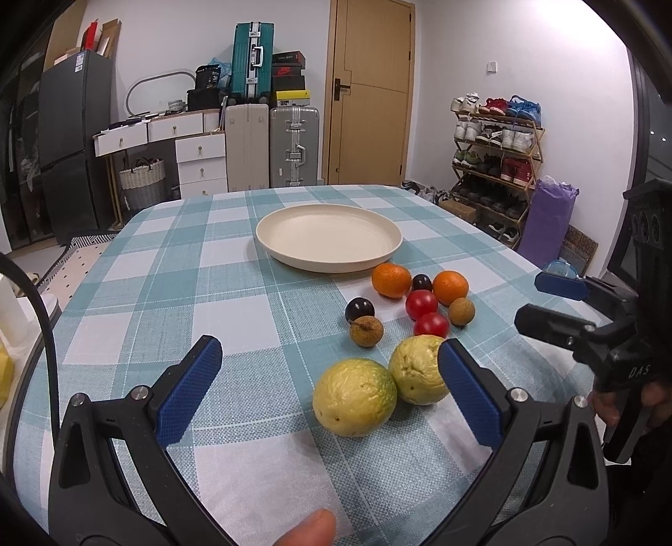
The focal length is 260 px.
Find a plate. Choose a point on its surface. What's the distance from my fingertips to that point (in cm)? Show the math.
Where the fingertips would meet: at (328, 330), depth ≈ 13.1 cm
Plate: at (309, 237), depth ≈ 38.2 cm
Ahead = object depth - fingertip depth = 38.2 - 13.1 = 25.1 cm
Right of the fingertips ≈ -2.9 cm
Down from the fingertips ≈ -7.3 cm
Distance = √(ahead² + right² + down²) = √(25.1² + (-2.9)² + (-7.3)²) = 26.3 cm
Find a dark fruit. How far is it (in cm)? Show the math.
Pixel: (358, 308)
Opposite edges: (344, 313), (372, 304)
Size in the image = √((372 - 344)² + (313 - 304)²) = 29 px
True size ≈ 2.7 cm
Depth = focal length × true size / size in the image = 260 × 2.7 / 29 = 24.2 cm
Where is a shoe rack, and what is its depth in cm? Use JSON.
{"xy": [535, 156], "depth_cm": 134.3}
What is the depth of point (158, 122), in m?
1.30
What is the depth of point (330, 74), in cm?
224.1
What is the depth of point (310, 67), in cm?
211.6
